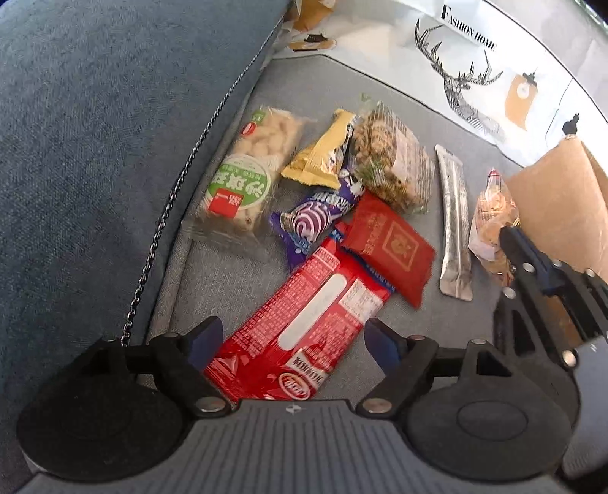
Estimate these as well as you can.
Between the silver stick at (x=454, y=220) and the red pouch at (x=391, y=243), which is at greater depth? The silver stick.
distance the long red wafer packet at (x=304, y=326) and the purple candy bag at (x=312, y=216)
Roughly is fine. 69 millimeters.
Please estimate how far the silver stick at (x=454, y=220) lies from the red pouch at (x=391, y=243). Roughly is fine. 91 millimeters.
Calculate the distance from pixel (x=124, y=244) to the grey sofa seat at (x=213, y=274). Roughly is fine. 80 millimeters.
